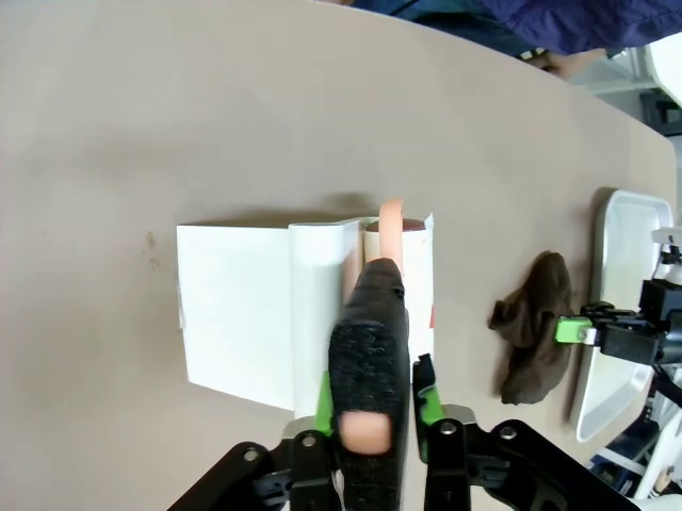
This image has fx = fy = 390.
<question>depth from camera for the white folded stand at pixel column 239, row 315
Answer in a sentence.</question>
<answer>From the look of it, the white folded stand at pixel column 239, row 315 is 209 millimeters from the camera.</answer>
<question>Give an estimate of the distance between the silver tray at pixel column 627, row 256 and the brownish bench at pixel column 213, row 116. Answer in a sentence.</question>
<answer>The distance separating the silver tray at pixel column 627, row 256 and the brownish bench at pixel column 213, row 116 is roughly 573 millimeters.</answer>
<question>Quick one: depth of the spot at column 163, row 40? Answer in a sentence.</question>
<answer>Along the camera's viewing axis, the spot at column 163, row 40 is 198 millimeters out.</answer>
<question>What's the camera depth reading for the brownish bench at pixel column 213, row 116? Answer in a sentence.</question>
<answer>The z-distance from the camera to the brownish bench at pixel column 213, row 116 is 221 millimeters.</answer>
